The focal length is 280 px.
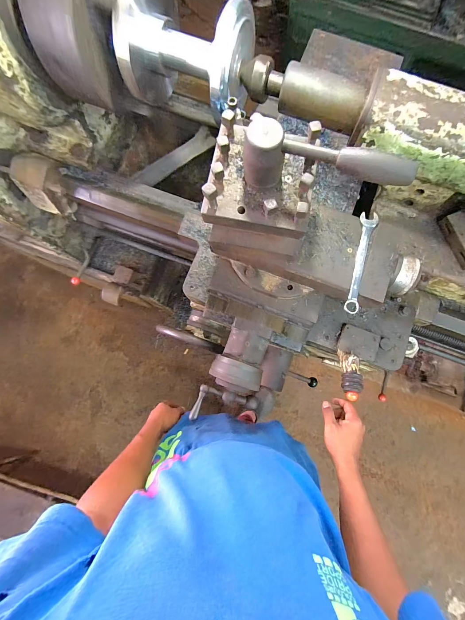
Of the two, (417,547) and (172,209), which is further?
(417,547)

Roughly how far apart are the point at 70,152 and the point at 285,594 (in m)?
0.863

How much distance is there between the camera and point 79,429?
4.929 feet

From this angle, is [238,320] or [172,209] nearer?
[238,320]

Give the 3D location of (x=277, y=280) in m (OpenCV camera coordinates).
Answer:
(0.089, -0.055, 0.510)

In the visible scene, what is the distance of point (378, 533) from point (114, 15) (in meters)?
0.870

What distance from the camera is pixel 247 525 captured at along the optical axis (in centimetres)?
29.0

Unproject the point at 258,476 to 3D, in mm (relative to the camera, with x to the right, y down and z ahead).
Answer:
(40, 235, 380)

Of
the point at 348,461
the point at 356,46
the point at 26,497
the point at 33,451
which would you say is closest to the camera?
the point at 348,461

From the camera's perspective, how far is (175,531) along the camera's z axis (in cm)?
27.5

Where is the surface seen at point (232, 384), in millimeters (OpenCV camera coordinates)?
(5, 139, 512)

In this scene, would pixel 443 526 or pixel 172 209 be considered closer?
pixel 172 209

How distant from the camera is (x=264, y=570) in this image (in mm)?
235

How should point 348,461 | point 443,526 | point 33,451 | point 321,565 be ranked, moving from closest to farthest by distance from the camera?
point 321,565 < point 348,461 < point 443,526 < point 33,451

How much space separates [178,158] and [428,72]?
152.5cm

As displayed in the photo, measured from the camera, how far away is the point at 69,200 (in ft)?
2.428

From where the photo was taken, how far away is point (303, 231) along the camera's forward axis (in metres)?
0.354

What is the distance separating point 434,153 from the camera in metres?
0.394

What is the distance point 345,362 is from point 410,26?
183.2cm

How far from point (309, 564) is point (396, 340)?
1.415 ft

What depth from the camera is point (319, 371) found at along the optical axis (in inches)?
54.50

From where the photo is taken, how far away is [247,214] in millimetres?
360

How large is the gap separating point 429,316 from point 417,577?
1478mm
